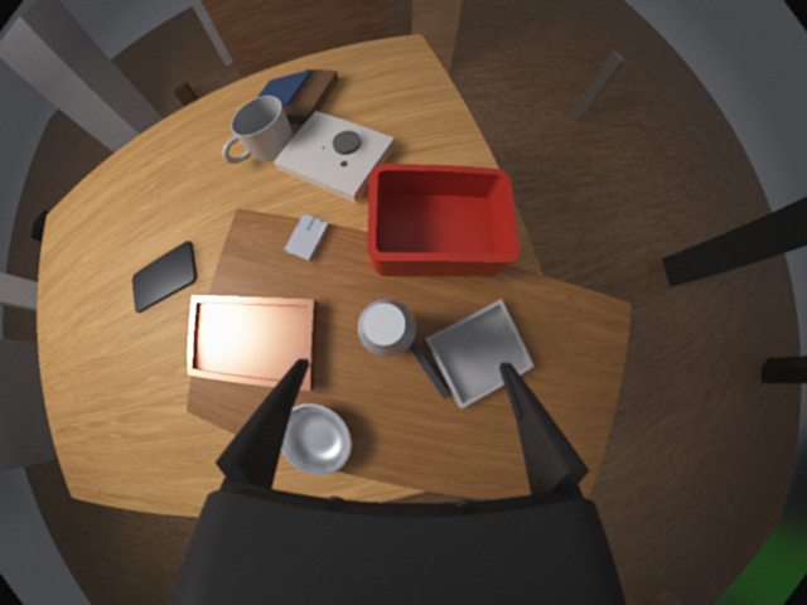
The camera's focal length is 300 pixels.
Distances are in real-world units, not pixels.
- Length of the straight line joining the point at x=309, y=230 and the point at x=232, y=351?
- 18.8 centimeters
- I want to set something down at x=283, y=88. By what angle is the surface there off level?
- 17 degrees
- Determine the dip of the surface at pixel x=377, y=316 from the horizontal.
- 0 degrees
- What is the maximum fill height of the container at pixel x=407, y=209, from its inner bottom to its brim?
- 6.0 centimeters
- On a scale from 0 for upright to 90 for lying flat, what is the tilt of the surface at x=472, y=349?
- 90 degrees
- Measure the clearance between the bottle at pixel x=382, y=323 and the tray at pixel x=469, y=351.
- 1.6 centimeters
